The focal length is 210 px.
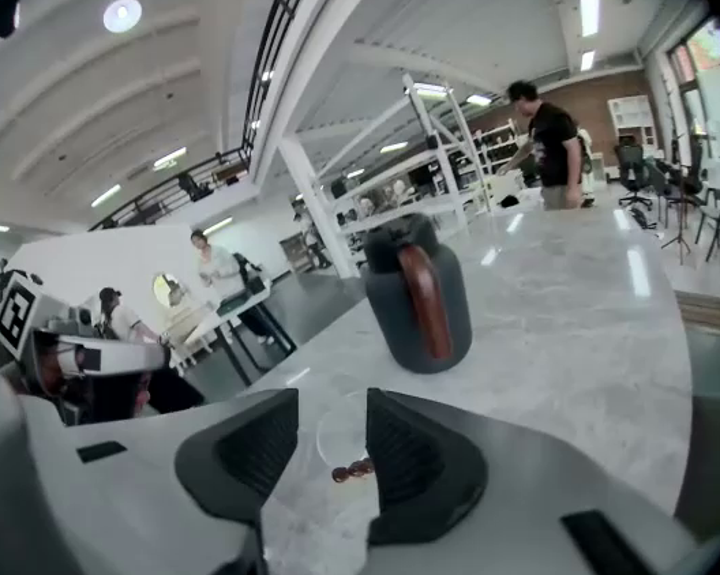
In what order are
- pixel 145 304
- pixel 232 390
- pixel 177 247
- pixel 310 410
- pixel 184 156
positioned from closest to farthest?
pixel 310 410 → pixel 232 390 → pixel 145 304 → pixel 177 247 → pixel 184 156

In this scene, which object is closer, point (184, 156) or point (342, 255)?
point (342, 255)

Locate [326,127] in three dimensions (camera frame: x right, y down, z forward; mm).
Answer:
(-533, -2945, 3181)

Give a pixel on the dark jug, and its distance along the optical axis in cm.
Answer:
[417, 290], 17.8 cm

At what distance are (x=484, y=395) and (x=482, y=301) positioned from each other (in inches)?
8.27

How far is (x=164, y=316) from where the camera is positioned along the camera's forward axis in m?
2.355

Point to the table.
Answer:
[577,320]

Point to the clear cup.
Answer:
(332, 446)

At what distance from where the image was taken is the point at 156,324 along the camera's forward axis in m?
2.256

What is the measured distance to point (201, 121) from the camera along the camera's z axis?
4.137m

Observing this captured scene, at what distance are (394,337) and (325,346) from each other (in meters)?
0.249

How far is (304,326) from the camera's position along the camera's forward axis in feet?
8.223

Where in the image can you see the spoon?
(353,470)

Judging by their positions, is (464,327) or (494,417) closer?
(494,417)

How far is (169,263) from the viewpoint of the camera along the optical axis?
2505mm

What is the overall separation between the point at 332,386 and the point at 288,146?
3.189 metres

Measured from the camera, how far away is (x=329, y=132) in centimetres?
322.8

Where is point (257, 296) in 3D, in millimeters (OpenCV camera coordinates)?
(-748, 65, 1381)

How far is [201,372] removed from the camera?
7.649ft

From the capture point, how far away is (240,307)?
4.201 ft

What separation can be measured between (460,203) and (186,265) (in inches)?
152.58
